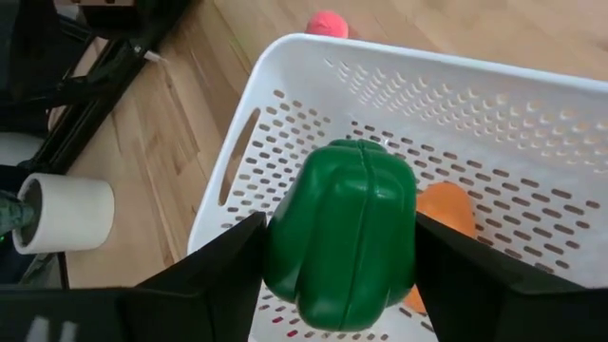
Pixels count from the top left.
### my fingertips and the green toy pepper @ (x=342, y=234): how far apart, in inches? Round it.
1 in

